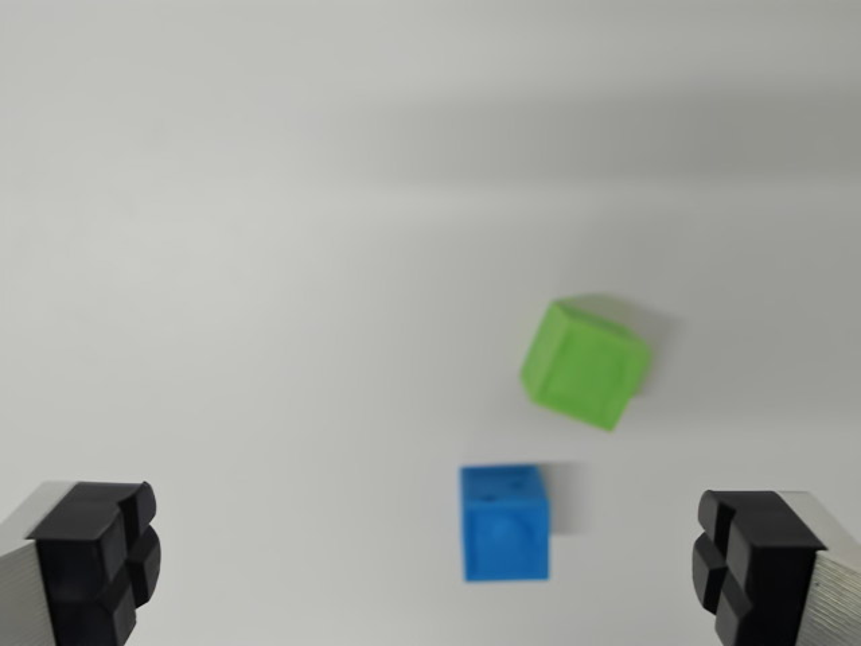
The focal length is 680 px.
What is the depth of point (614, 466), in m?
0.471
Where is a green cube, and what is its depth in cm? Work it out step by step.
Location: (584, 364)
Opposite edges: (533, 340), (636, 392)
Span in pixels = √((636 − 533)² + (392 − 340)²) = 115 px
True span ≈ 7.2 cm
Distance from the camera = focal length × true span ÷ span in pixels = 680 × 7.2 ÷ 115 = 42.6 cm
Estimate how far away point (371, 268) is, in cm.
44.2
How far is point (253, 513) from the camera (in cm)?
47.6
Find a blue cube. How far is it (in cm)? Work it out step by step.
Location: (505, 522)
Opposite edges: (504, 466), (507, 581)
Span in pixels = √((507 − 504)² + (581 − 466)²) = 115 px
True span ≈ 7.2 cm
Distance from the camera = focal length × true span ÷ span in pixels = 680 × 7.2 ÷ 115 = 42.6 cm
